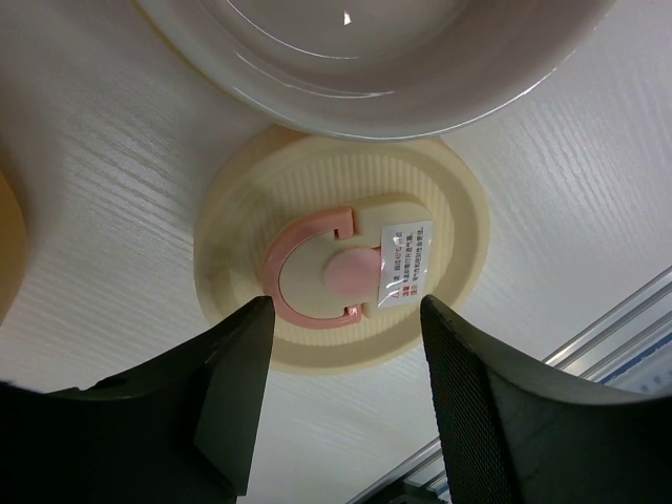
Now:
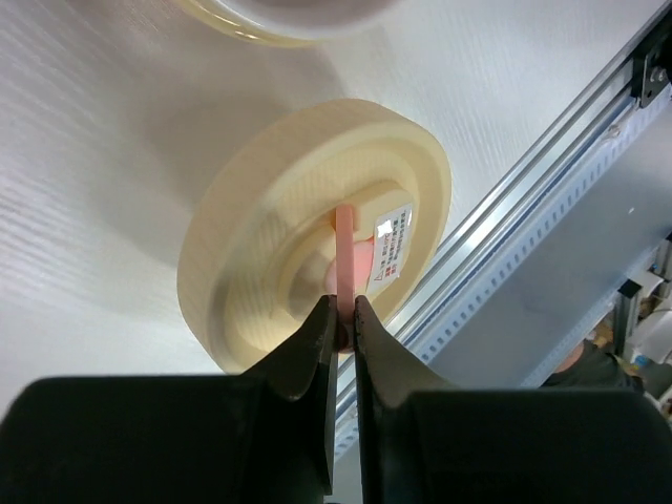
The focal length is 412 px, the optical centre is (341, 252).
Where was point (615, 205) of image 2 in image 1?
out of view
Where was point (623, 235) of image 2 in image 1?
out of view
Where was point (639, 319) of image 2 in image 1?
out of view
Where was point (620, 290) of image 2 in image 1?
out of view
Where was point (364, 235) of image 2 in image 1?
moved
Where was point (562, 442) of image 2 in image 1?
on the gripper
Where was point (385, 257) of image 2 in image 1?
moved
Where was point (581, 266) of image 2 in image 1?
out of view
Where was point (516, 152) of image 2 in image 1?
out of view
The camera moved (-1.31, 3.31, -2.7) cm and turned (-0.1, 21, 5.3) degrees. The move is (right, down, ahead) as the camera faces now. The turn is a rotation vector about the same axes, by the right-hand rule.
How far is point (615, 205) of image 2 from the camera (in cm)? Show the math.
Same point in image 1: out of view, so can't triangulate
Estimated depth: about 48.7 cm
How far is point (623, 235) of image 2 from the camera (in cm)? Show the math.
Same point in image 1: out of view, so can't triangulate
Estimated depth: about 56.4 cm
